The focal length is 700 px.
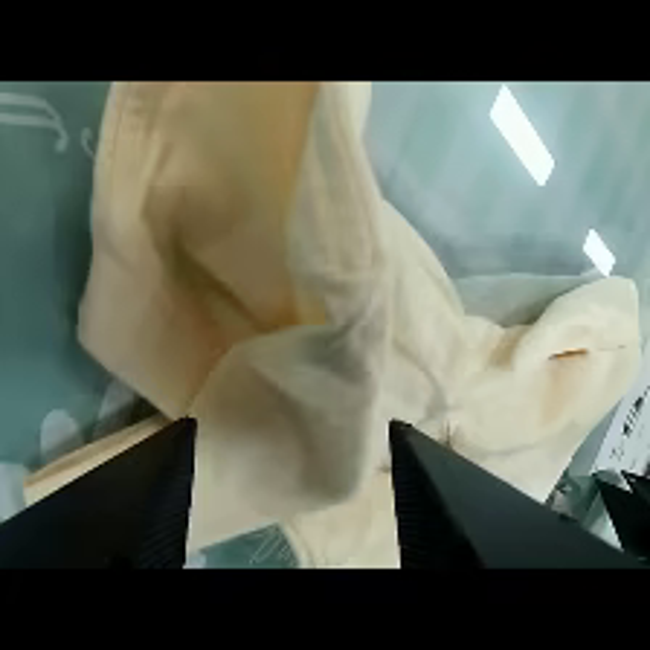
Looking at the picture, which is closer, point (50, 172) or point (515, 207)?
point (50, 172)

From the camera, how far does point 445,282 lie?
36.9 cm

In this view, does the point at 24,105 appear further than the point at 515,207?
No

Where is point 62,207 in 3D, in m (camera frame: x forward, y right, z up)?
(0.187, -0.064, 0.035)

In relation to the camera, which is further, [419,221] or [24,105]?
[419,221]

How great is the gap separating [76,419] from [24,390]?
0.02 meters

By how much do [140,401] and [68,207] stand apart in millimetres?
73

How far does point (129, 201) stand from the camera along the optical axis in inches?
7.95

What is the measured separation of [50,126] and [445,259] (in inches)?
9.54

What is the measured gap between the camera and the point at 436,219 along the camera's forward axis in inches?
13.83

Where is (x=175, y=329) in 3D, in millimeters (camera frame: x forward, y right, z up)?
(232, -42, 2)

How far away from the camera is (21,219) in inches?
7.04

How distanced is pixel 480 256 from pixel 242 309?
0.21 m

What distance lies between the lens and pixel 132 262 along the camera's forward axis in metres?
0.21

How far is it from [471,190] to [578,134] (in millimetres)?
144

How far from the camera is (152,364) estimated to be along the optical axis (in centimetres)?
22.9

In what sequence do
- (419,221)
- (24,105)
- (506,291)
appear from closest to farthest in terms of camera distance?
(24,105)
(419,221)
(506,291)

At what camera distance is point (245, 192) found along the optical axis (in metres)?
0.23

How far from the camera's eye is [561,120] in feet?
1.41

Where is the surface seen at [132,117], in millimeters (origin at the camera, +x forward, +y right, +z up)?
(194, -47, 61)

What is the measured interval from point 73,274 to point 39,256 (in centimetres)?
1.2

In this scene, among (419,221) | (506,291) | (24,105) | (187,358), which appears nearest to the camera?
(24,105)

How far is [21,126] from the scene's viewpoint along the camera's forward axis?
0.17m
